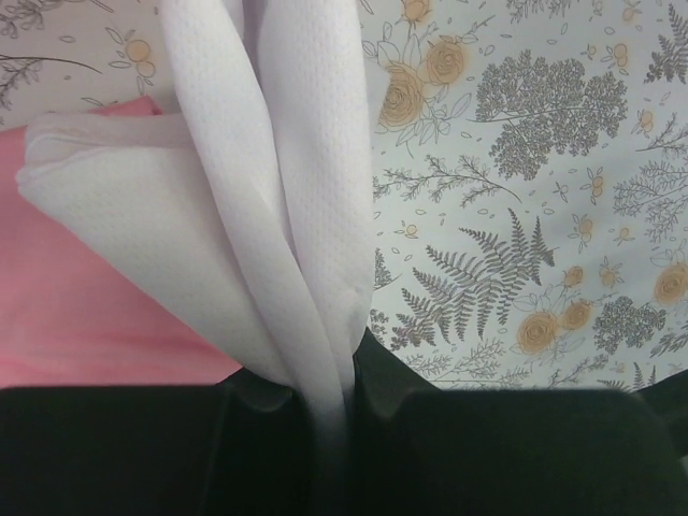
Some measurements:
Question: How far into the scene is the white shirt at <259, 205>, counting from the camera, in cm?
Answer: Approx. 8.7 centimeters

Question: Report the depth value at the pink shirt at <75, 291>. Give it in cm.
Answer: Approx. 24.7 centimeters

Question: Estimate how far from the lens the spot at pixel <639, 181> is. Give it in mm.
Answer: Approx. 346 millimeters

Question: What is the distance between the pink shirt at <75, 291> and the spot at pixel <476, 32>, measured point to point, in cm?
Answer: Approx. 30.2 centimeters

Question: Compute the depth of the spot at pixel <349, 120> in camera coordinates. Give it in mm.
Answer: Approx. 91 millimeters

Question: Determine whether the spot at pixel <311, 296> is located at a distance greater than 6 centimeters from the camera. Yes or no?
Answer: Yes

